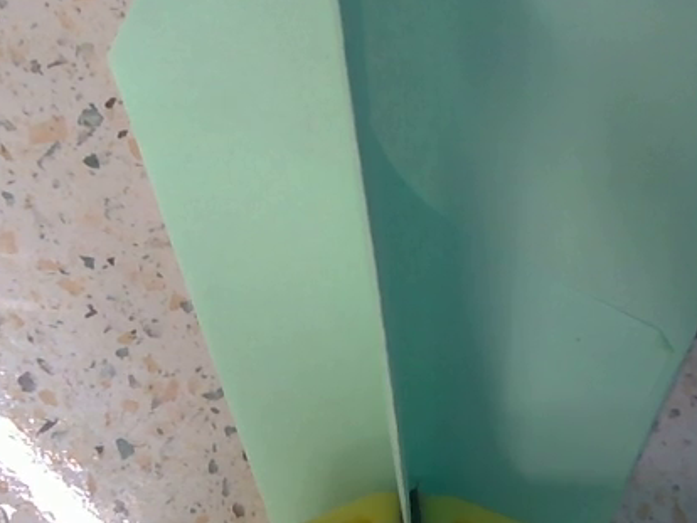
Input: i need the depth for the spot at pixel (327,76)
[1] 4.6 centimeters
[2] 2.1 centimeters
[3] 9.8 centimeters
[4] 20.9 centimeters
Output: 3
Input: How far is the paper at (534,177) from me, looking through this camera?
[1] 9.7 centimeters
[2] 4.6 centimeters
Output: 1
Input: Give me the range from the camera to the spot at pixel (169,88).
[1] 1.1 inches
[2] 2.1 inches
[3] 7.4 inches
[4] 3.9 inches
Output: 4
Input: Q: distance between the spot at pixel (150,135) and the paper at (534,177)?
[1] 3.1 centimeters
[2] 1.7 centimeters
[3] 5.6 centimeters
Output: 3
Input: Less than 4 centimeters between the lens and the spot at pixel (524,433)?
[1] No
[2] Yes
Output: 1
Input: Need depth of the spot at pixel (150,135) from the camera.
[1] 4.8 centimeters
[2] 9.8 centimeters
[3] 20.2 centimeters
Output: 2
